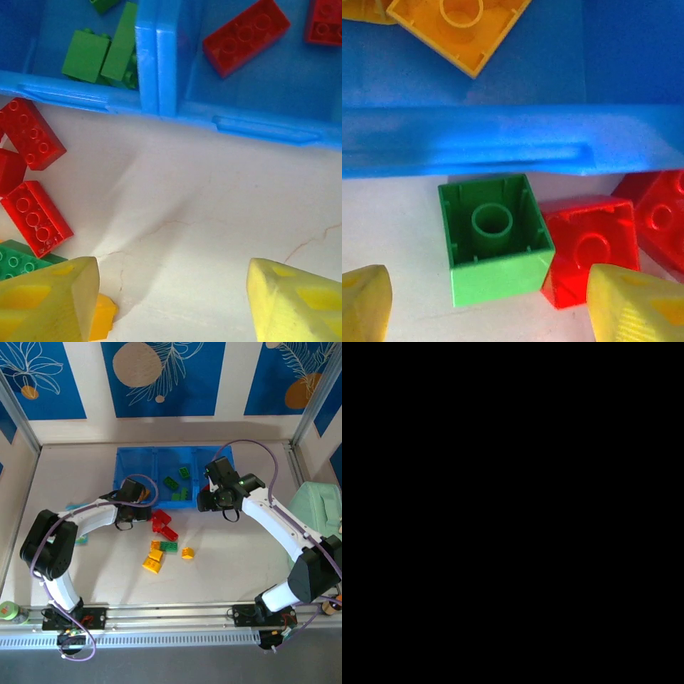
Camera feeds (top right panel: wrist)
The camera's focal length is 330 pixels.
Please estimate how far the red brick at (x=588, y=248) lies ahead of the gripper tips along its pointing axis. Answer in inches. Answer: Approximately 0.7 in.
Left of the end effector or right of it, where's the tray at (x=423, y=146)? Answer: Confirmed: left.
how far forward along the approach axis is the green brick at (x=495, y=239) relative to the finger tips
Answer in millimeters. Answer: 13 mm along the approach axis.
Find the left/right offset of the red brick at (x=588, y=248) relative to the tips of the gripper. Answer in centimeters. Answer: 3.3 cm right, roughly.
